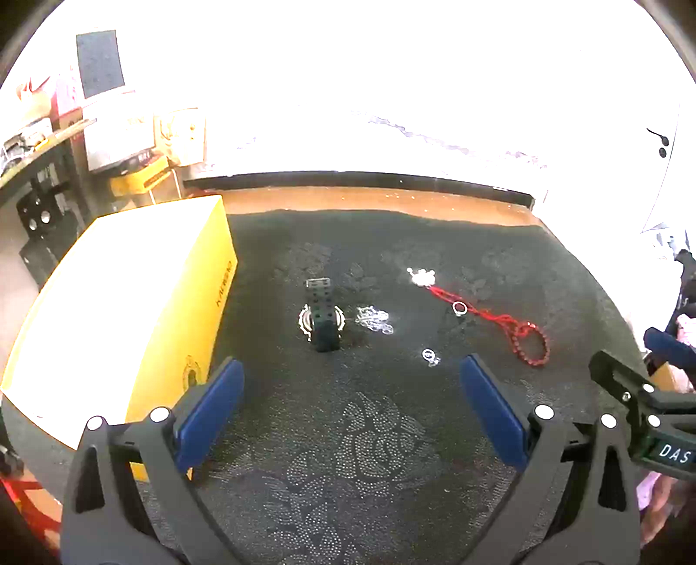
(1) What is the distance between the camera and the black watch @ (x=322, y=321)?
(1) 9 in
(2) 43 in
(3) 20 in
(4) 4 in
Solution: (1) 9 in
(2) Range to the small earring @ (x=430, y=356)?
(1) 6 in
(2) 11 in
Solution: (2) 11 in
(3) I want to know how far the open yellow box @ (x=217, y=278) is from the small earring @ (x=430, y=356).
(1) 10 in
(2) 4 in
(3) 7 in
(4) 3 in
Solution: (1) 10 in
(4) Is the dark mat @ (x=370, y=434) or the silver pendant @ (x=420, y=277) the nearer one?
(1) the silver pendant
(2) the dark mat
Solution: (2) the dark mat
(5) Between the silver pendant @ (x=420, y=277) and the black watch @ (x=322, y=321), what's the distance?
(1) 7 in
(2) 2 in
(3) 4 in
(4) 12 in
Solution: (1) 7 in
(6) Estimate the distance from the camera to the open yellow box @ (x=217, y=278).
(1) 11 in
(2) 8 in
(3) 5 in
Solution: (1) 11 in
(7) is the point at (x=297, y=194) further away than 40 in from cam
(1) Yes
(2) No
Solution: (1) Yes
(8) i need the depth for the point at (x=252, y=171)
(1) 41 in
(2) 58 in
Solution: (2) 58 in
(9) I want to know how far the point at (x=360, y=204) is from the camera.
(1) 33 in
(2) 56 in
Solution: (2) 56 in
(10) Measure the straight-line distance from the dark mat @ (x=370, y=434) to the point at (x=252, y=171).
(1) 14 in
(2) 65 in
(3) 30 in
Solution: (2) 65 in
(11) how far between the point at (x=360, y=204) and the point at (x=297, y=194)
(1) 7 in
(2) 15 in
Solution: (2) 15 in
